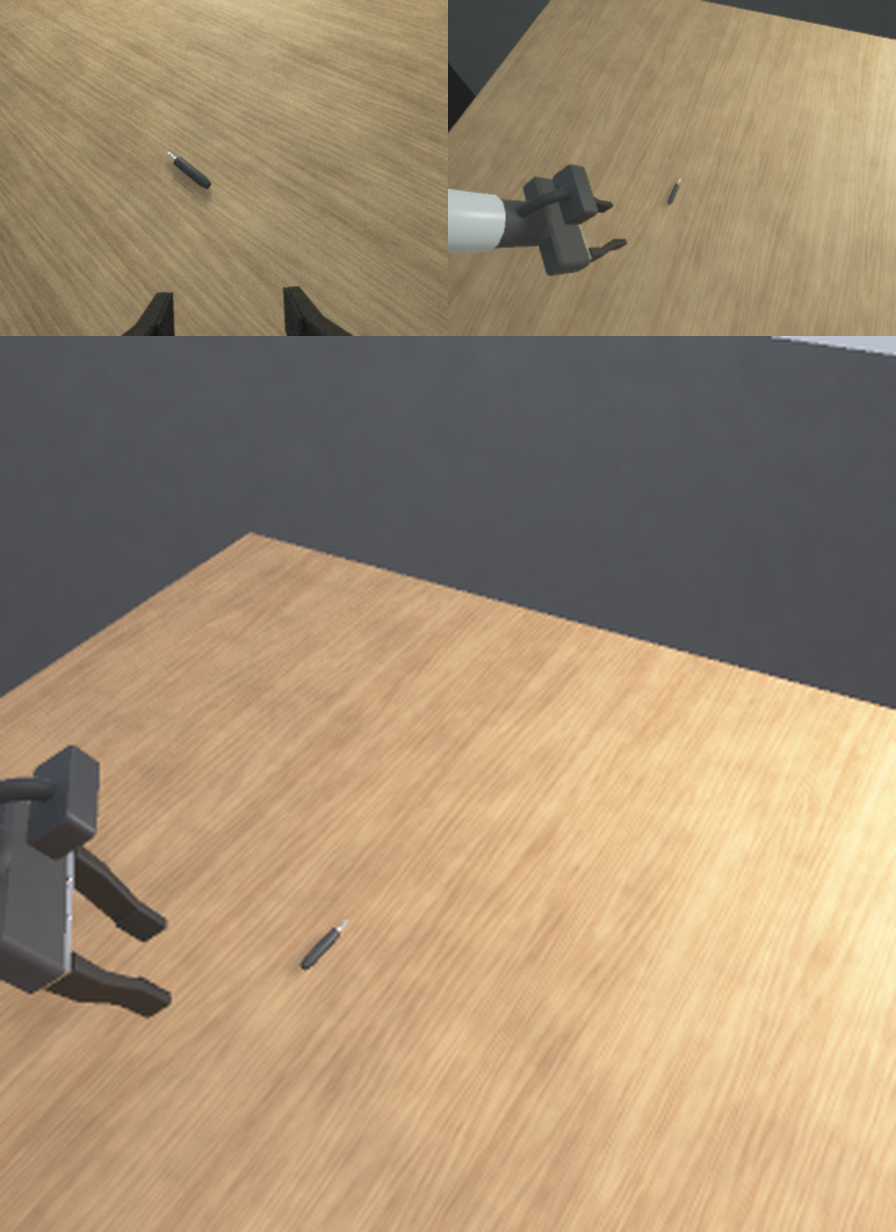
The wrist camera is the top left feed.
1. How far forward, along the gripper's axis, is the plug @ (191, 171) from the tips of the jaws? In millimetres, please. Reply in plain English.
Ignoring sideways offset, the plug @ (191, 171) is ahead of the fingertips along the tool axis by 100 mm.
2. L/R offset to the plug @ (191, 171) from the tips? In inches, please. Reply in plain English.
The horizontal offset in the image from the tool tip to the plug @ (191, 171) is 1.2 in to the left.
